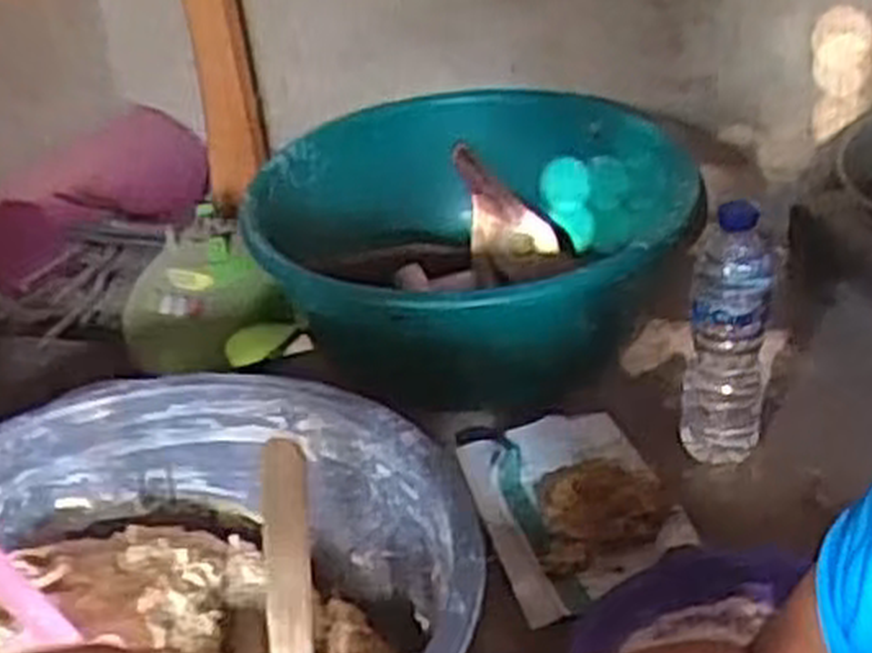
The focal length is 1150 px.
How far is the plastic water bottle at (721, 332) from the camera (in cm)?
94.8
